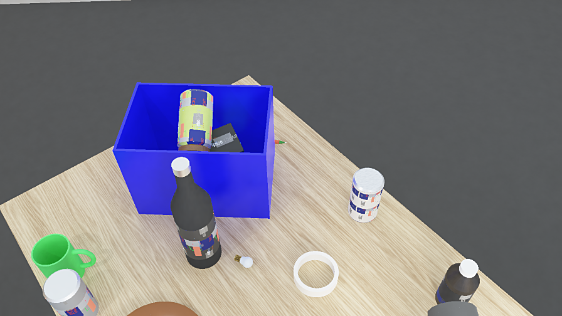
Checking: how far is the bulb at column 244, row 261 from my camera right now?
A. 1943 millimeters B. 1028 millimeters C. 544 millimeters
B. 1028 millimeters
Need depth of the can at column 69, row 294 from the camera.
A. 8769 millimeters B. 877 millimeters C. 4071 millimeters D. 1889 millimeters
B. 877 millimeters
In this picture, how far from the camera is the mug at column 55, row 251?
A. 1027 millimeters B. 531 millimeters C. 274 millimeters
A. 1027 millimeters
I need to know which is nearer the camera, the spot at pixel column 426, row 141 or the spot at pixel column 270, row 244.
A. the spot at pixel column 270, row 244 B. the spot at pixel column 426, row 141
A. the spot at pixel column 270, row 244
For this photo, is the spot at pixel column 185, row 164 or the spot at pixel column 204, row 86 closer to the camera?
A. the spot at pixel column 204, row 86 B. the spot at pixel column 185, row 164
B. the spot at pixel column 185, row 164
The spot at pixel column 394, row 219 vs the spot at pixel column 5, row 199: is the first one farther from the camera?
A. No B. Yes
A. No
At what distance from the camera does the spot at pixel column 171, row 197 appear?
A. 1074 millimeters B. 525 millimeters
A. 1074 millimeters
